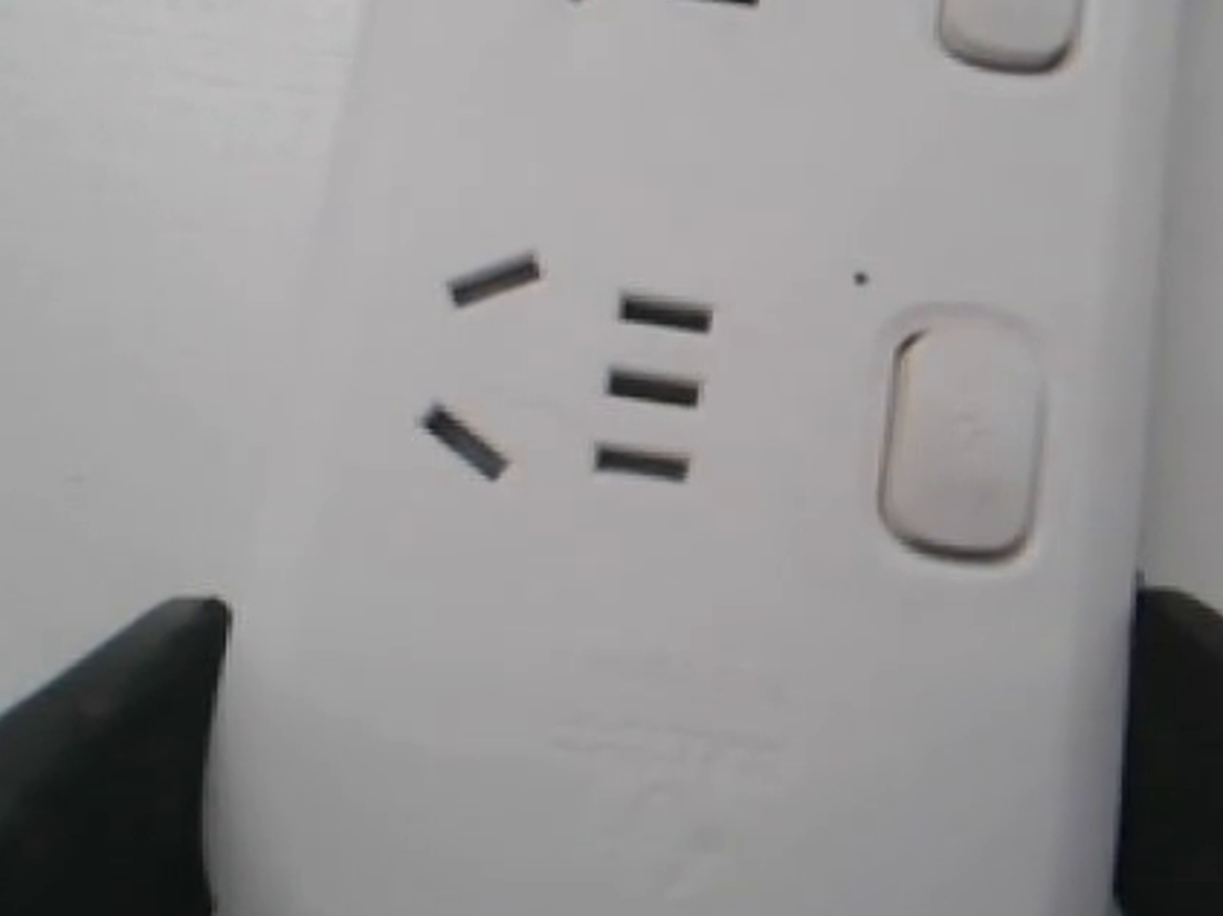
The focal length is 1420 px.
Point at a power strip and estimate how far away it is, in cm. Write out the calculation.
Location: (676, 694)
Edges: (298, 363), (1139, 430)
Span in pixels = sqrt((1139 - 298)^2 + (430 - 363)^2) = 844 px
Physical span: about 6.4 cm
Distance from the camera = focal length * physical span / span in pixels = 1420 * 6.4 / 844 = 10.8 cm
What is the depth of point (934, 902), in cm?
9.8
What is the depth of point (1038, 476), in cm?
10.6
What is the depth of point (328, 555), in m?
0.103
